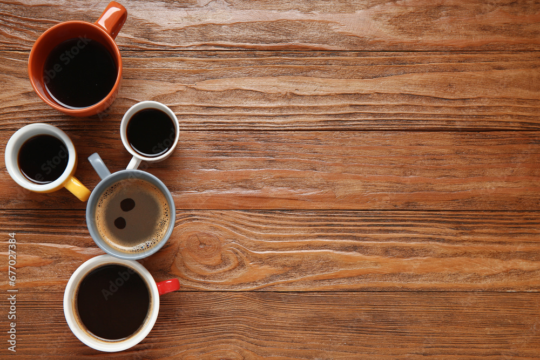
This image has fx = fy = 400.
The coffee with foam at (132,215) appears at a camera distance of 40 centimeters.
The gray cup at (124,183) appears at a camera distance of 39 centimeters.
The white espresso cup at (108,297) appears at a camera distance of 39 centimeters.
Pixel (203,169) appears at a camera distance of 41 centimeters.
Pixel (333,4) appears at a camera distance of 42 centimeters.
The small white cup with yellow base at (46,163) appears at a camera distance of 39 centimeters.
